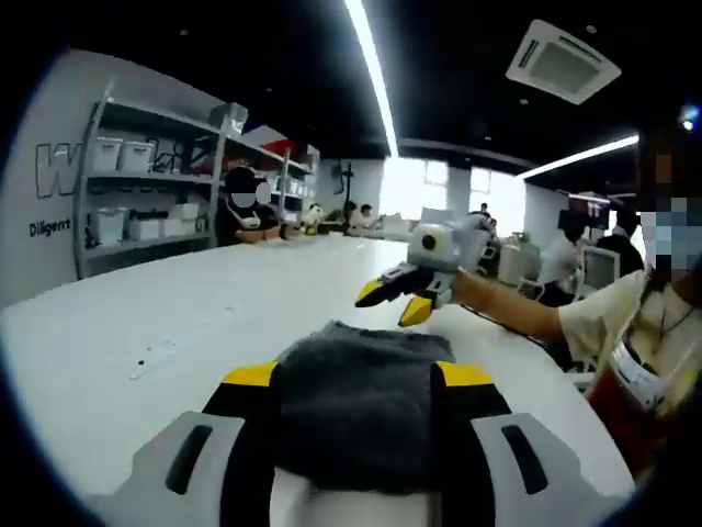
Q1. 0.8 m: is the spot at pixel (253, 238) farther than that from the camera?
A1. yep

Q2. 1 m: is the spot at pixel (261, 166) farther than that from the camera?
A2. yep

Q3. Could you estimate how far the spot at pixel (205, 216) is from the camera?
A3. Maybe 2.15 m.

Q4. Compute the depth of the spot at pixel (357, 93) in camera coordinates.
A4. 2.77 m from the camera.

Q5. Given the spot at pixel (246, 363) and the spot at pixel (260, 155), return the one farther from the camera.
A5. the spot at pixel (260, 155)

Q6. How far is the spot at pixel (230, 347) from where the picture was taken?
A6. Its depth is about 0.27 m.

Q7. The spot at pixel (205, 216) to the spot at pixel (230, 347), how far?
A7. They're about 2.46 m apart.

